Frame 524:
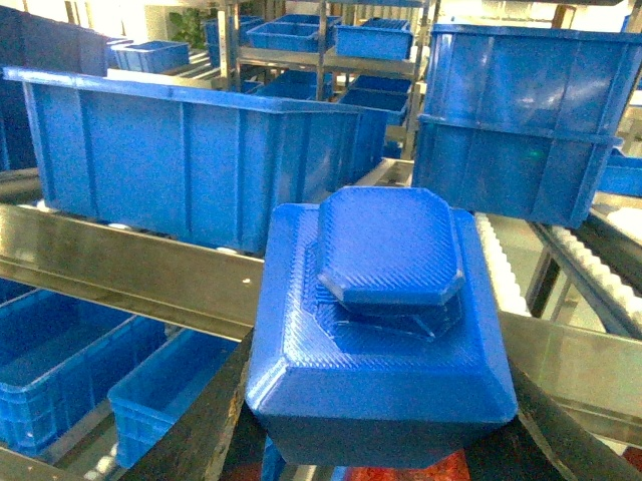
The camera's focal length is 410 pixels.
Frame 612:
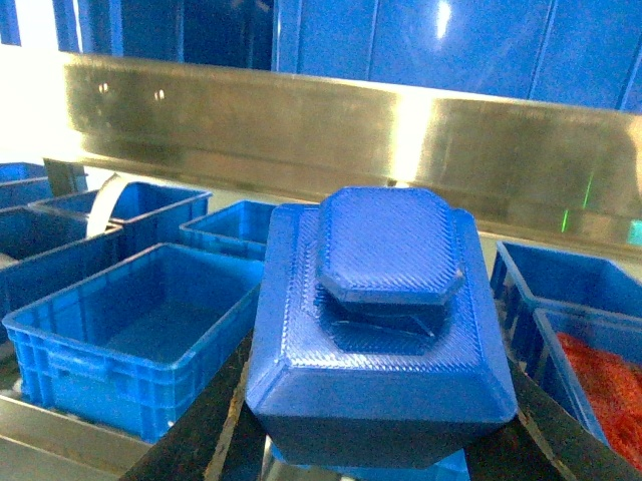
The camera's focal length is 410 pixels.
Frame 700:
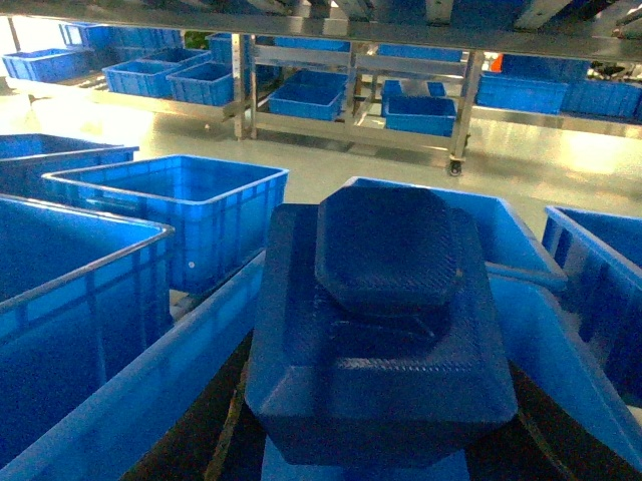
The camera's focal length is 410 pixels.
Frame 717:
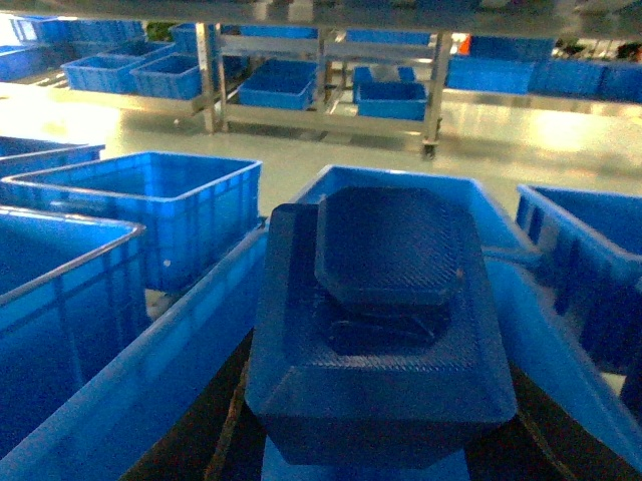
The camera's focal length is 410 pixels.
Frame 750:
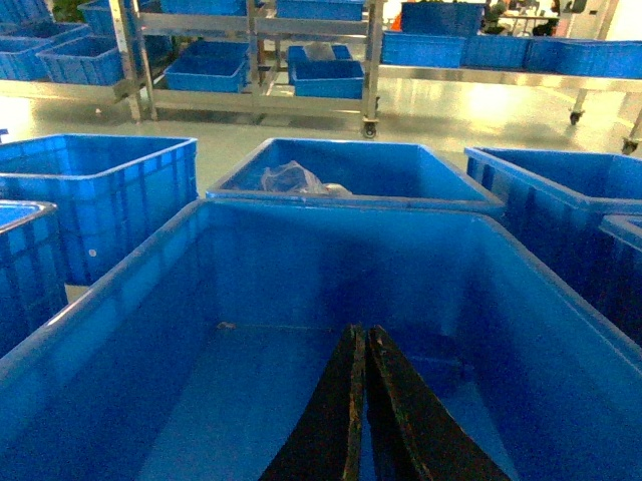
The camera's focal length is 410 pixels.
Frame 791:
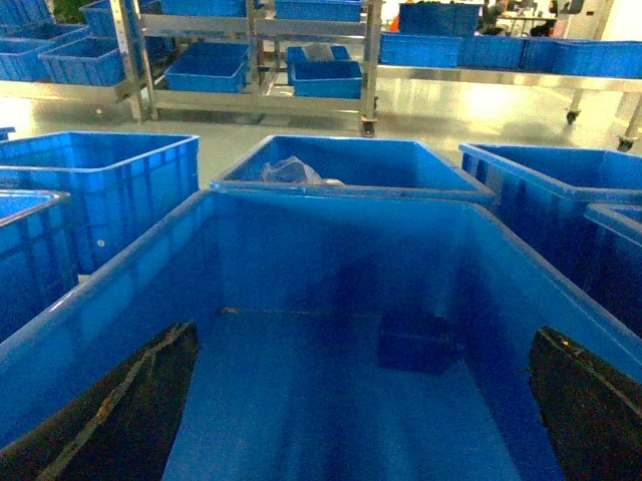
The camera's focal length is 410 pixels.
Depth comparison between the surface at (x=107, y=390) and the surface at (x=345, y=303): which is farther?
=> The surface at (x=345, y=303)
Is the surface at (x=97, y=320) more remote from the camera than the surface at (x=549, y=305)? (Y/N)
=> N
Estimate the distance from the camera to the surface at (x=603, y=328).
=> 23.1 centimetres
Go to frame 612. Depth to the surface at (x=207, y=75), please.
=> 32.2 centimetres
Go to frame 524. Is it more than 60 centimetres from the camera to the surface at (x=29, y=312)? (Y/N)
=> Y
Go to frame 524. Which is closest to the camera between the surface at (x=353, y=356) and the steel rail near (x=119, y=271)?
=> The surface at (x=353, y=356)
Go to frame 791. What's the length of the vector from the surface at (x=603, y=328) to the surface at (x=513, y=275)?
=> 11.4 centimetres
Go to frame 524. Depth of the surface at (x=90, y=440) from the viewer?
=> 83.1 centimetres
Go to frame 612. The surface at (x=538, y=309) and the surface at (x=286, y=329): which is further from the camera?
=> The surface at (x=538, y=309)
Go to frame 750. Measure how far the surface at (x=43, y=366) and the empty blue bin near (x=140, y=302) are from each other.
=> 10.0 centimetres
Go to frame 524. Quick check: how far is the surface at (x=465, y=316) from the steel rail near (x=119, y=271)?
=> 45.6 centimetres
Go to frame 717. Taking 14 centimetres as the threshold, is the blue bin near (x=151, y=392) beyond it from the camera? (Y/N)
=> Y
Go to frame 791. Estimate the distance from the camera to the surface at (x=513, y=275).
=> 34.3 centimetres
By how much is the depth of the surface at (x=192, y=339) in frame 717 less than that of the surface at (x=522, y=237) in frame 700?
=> 30.6 centimetres
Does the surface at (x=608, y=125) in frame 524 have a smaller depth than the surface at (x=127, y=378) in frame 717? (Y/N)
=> N
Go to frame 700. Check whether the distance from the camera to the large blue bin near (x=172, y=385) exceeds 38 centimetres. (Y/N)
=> N
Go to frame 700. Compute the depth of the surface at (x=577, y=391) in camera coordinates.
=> 31.4 centimetres
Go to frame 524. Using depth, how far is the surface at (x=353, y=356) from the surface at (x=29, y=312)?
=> 125.1 centimetres
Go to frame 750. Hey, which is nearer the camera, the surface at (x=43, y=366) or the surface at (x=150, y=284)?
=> The surface at (x=43, y=366)
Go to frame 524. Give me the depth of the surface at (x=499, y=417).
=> 6.6 centimetres
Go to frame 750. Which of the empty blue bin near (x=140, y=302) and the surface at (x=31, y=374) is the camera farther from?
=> The empty blue bin near (x=140, y=302)
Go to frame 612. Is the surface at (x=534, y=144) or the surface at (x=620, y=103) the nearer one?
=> The surface at (x=534, y=144)
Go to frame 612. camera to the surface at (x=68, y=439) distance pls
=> 65.3 centimetres
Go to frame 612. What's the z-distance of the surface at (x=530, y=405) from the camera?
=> 6.9 centimetres
